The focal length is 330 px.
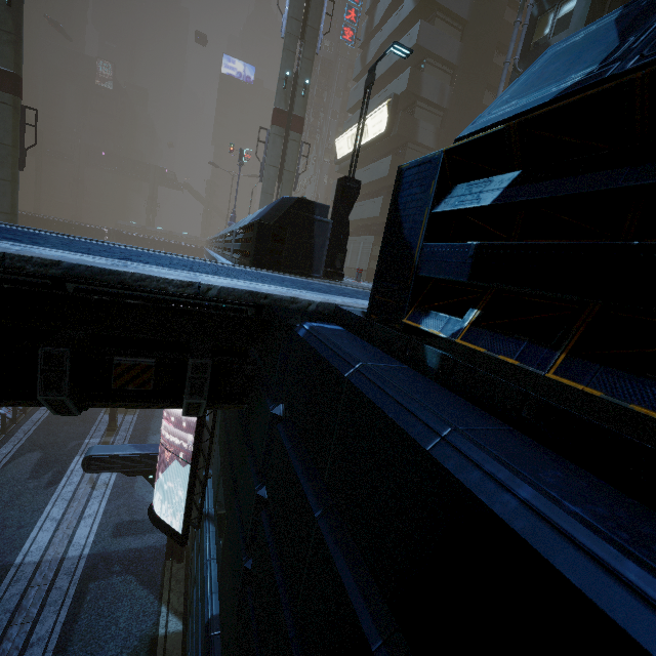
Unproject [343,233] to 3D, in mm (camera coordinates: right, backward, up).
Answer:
(478, -9859, 2850)

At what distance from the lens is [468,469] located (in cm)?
108

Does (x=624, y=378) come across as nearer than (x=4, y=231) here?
Yes

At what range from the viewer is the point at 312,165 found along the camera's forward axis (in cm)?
5253

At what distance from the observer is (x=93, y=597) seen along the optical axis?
444 inches

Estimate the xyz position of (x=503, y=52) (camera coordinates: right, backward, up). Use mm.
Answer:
(14253, -26594, 22314)

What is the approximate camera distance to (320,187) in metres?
50.3

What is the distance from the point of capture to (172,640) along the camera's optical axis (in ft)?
34.5

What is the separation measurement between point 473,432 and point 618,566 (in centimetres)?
55

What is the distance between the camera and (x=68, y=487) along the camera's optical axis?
51.4 ft

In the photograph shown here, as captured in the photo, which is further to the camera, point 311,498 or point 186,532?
point 186,532

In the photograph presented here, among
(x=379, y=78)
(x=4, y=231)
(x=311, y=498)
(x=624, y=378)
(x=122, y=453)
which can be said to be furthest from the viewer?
(x=379, y=78)

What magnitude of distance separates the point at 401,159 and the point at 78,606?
29644 millimetres

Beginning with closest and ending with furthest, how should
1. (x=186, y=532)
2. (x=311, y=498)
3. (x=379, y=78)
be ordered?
1. (x=311, y=498)
2. (x=186, y=532)
3. (x=379, y=78)

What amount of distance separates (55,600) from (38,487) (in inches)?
253

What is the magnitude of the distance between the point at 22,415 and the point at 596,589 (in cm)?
2811

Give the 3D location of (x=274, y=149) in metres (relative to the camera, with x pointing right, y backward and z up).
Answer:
(-3.69, -22.48, 12.26)

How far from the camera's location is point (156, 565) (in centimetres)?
1279

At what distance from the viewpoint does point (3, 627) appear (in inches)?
394

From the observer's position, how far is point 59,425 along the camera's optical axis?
20109 mm

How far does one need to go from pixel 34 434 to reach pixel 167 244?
3902cm

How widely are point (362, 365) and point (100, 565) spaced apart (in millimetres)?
16219

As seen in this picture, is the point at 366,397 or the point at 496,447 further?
the point at 366,397
